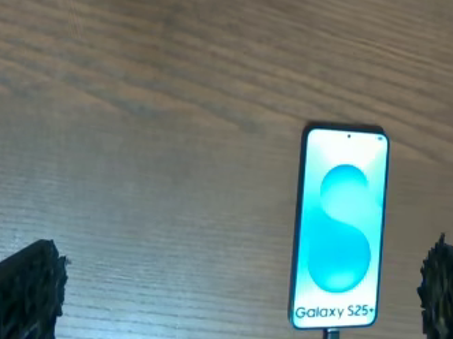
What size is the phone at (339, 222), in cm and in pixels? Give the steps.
True span ≈ 15.8 cm
Opposite edges: (331, 327), (347, 125)
Span in the image = √((347 − 331)² + (327 − 125)²) = 203 px
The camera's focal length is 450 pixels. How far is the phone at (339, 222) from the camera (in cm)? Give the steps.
Distance from the camera = focal length × true span ÷ span in the image = 450 × 15.8 ÷ 203 = 35.0 cm
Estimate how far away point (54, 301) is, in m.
0.093
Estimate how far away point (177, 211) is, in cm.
32.2
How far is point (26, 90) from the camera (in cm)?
29.5
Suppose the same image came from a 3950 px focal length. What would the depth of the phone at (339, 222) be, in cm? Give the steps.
Distance from the camera = focal length × true span ÷ span in the image = 3950 × 15.8 ÷ 203 = 307.4 cm
